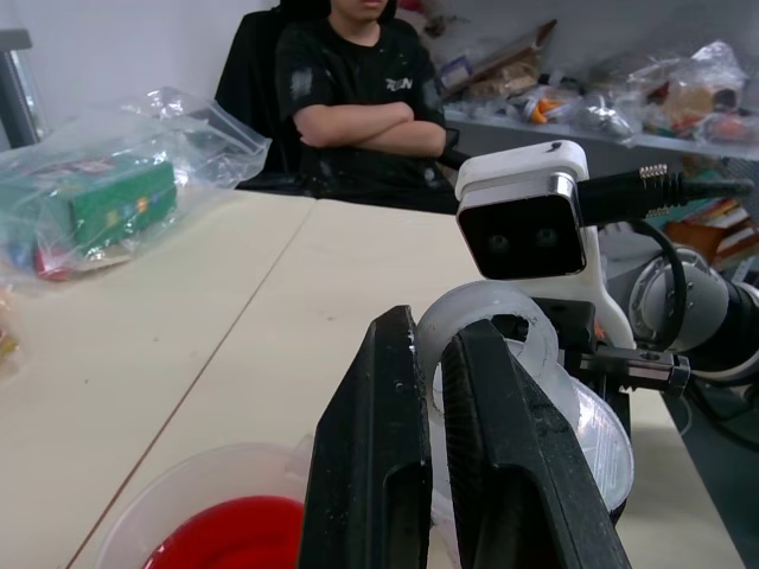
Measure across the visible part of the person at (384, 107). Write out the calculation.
True span ≈ 32.9 cm
Opposite edges: (294, 121), (440, 99)
Span in pixels = √((440 - 294)² + (121 - 99)²) = 148 px
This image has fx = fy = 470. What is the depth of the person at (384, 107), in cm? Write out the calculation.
Distance = focal length × true span / span in pixels = 470 × 32.9 / 148 = 104.5 cm
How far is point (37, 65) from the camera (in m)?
0.753
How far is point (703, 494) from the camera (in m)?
0.310
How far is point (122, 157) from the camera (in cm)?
52.5
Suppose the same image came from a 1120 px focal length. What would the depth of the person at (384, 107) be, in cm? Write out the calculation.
Distance = focal length × true span / span in pixels = 1120 × 32.9 / 148 = 249.0 cm
